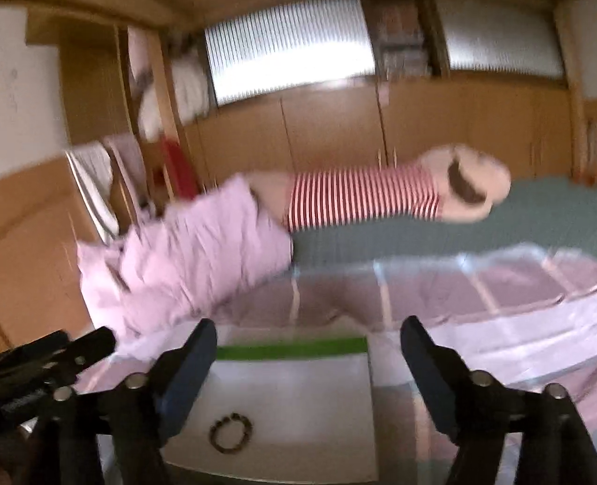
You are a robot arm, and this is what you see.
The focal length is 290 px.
With point (89, 310) set to zero depth, point (139, 209) sits at 0.29 m.
Of point (401, 191) and point (548, 298), the more remote from the camera is point (401, 191).
Measured from the camera, point (271, 190) is 0.99 m away.
Along the camera's viewing axis, point (171, 58) is 1.02 m out.
Point (171, 58) and point (271, 190) are 0.81 m apart.
The distance between the camera and point (201, 364) comes out to 0.10 m.
A string stretched from point (548, 298) to point (401, 191) would measure 0.60 m.
Taking depth into account, point (201, 364) and point (139, 209) are 0.90 m apart.
